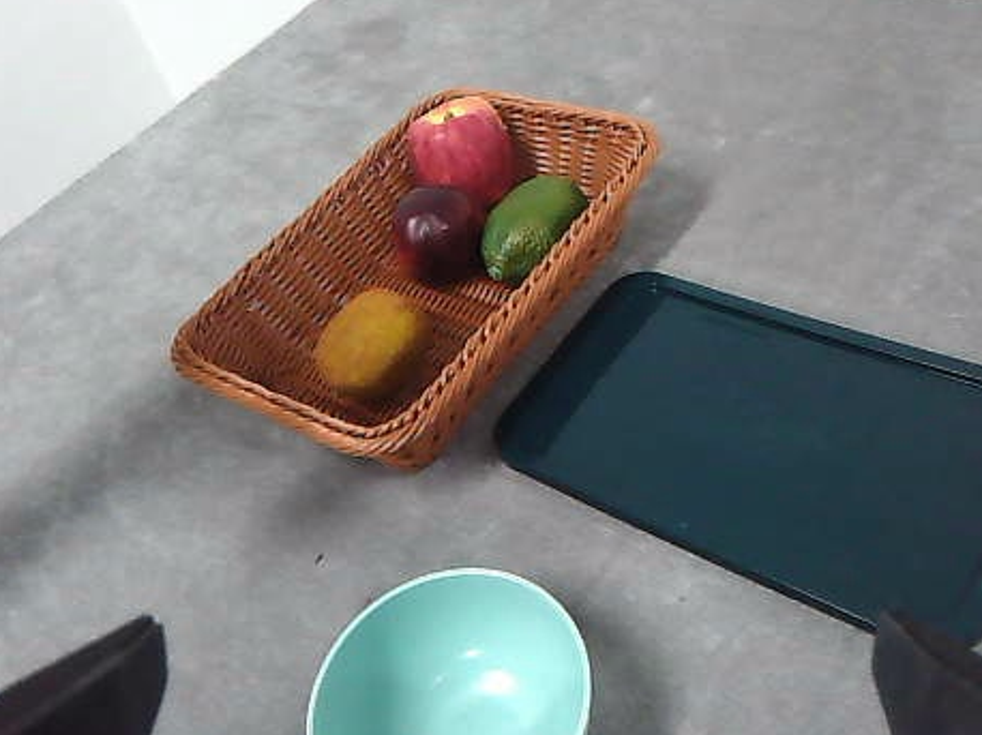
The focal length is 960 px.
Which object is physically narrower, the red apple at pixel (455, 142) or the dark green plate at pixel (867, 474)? the red apple
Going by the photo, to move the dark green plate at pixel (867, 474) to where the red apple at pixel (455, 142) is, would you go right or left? left
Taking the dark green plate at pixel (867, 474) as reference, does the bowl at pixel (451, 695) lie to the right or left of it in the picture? left
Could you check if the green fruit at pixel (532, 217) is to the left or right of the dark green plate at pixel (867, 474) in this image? left
